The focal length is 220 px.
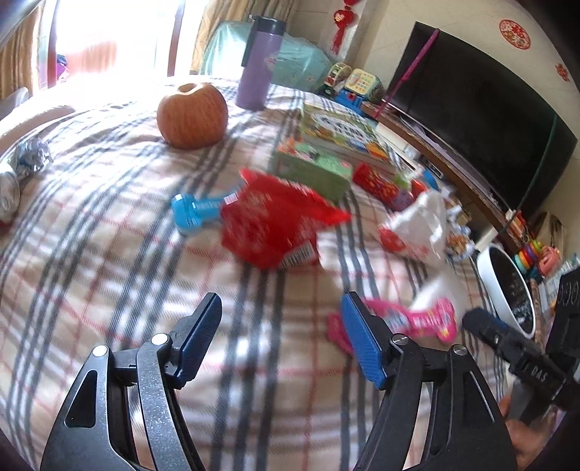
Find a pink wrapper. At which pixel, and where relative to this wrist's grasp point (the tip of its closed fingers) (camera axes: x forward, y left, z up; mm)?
[416,319], offset (2, -100, -24)

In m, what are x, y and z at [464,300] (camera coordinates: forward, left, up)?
(0.156, -0.182, -0.060)

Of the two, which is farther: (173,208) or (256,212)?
(173,208)

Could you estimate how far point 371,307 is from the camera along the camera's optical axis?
5.55 inches

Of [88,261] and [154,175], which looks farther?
[154,175]

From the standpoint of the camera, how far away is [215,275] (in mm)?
149

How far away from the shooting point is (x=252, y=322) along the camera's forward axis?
0.441ft

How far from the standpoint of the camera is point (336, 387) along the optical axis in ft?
0.39

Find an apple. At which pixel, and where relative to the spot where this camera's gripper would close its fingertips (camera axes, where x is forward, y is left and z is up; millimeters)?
[191, 116], offset (79, 97, 172)

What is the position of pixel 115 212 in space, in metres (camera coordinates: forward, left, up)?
(0.150, 0.137, 0.022)

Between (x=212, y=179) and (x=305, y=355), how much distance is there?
6.96 inches

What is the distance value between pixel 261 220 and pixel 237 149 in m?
0.17

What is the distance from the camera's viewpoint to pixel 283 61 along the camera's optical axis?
49.73 inches

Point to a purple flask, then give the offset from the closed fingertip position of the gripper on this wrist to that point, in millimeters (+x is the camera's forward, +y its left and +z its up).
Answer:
(257, 69), offset (189, 39, 342)

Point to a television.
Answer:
(482,120)

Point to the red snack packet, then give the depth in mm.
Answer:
(270,225), 129 mm

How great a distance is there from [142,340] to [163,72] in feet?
8.71

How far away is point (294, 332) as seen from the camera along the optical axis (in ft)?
0.45

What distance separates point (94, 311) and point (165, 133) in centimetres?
21.0

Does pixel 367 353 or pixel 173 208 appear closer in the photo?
pixel 367 353

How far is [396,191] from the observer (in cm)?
25.6

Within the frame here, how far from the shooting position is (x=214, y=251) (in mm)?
160
